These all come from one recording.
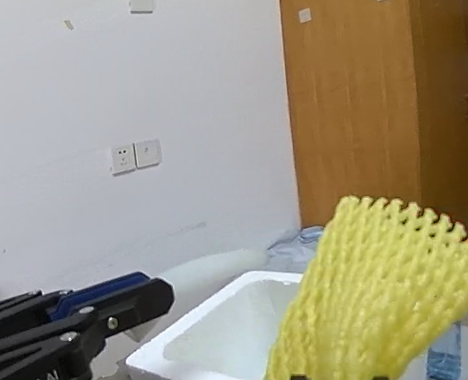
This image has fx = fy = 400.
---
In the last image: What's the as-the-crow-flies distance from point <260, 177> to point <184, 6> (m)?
0.76
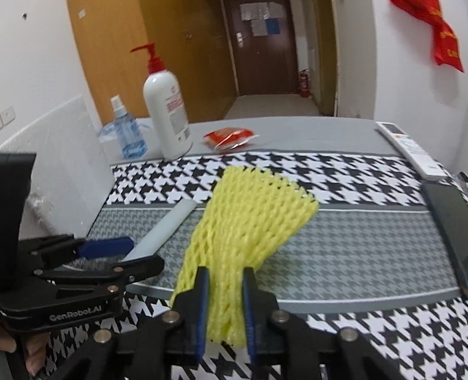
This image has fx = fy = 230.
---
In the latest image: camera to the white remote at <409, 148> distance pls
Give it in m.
0.28
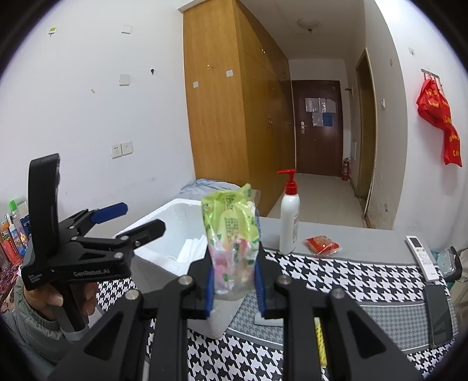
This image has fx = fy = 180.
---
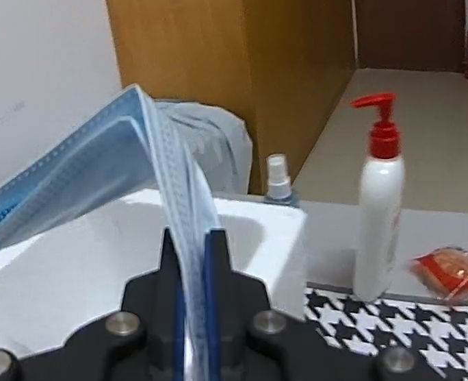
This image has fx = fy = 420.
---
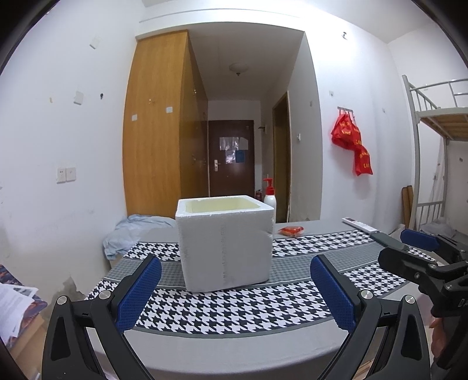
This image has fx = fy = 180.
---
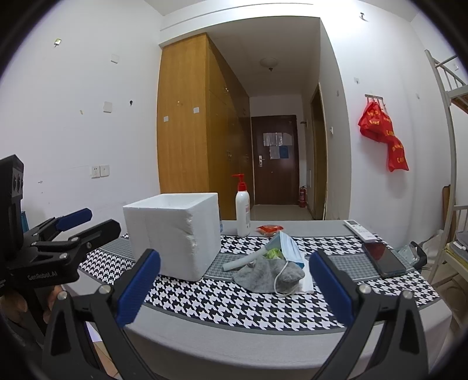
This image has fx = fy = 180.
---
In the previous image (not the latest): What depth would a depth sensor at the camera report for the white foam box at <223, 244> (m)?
0.31
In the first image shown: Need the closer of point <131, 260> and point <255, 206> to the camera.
point <131, 260>
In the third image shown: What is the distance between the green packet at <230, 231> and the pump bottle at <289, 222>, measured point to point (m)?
0.30
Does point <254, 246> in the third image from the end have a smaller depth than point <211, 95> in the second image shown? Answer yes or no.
Yes.
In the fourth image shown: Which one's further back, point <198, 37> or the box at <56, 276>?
point <198, 37>
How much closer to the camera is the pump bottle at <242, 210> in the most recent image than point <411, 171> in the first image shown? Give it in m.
0.81
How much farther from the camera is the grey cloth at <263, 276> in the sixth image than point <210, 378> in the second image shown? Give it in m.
0.22
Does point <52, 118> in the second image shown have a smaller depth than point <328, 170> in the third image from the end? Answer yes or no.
Yes.
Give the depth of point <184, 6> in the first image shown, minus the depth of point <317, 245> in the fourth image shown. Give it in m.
0.87
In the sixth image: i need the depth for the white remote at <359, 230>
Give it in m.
0.47
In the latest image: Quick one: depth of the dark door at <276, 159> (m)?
3.91
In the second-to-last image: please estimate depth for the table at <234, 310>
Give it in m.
0.28
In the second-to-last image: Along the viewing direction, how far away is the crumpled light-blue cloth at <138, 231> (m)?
1.29
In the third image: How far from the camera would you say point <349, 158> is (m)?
3.04
